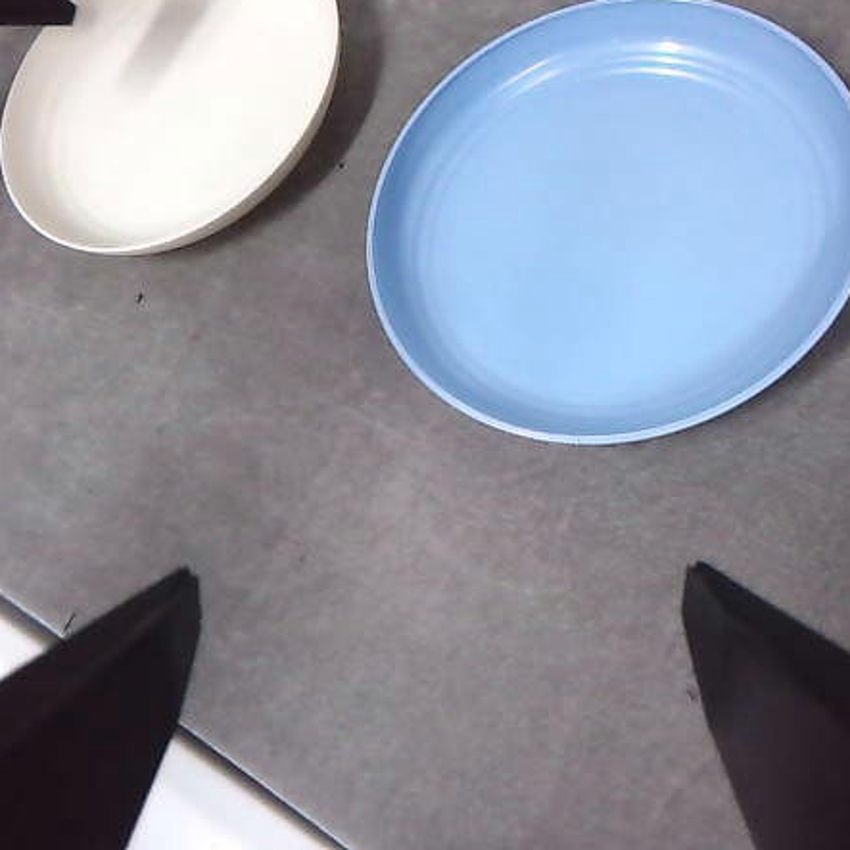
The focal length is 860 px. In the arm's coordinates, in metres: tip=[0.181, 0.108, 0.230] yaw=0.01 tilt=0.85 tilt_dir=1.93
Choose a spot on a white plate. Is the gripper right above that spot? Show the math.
White plate: at (179, 91)
Spot straight below the gripper: (652, 702)
Gap right in the picture: about -0.219 m
Gap up in the picture: about 0.308 m
Picture right, in the arm's axes = (cos(yaw), sin(yaw)) = (cos(0.01), sin(0.01)) = (1.000, 0.010)
Picture up, in the arm's axes = (-sin(yaw), cos(yaw)) = (-0.010, 1.000)
Move = gap right * picture right + gap up * picture up = -0.219 * (1.000, 0.010) + 0.308 * (-0.010, 1.000) = (-0.222, 0.306) m
Target = tip + move = (0.181, 0.108) + (-0.222, 0.306) = (-0.041, 0.414) m
Length of the move = sqrt((-0.222)^2 + 0.306^2) = 0.378 m
Lined up (within 0.02 m)? 0.378 >= 0.02, so no
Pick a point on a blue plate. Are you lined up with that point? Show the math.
Blue plate: at (628, 217)
Spot straight below the gripper: (652, 702)
Gap right in the picture: about 0.008 m (measured parallel to the ground, though from here the point appears left of the landing spot)
Gap up in the picture: about 0.190 m
Picture right, in the arm's axes = (cos(yaw), sin(yaw)) = (cos(0.01), sin(0.01)) = (1.000, 0.010)
Picture up, in the arm's axes = (-sin(yaw), cos(yaw)) = (-0.010, 1.000)
Move = gap right * picture right + gap up * picture up = 0.008 * (1.000, 0.010) + 0.190 * (-0.010, 1.000) = (0.006, 0.190) m
Target = tip + move = (0.181, 0.108) + (0.006, 0.190) = (0.187, 0.298) m
Length of the move = sqrt(0.006^2 + 0.190^2) = 0.190 m
Lined up (within 0.02 m)? 0.190 >= 0.02, so no
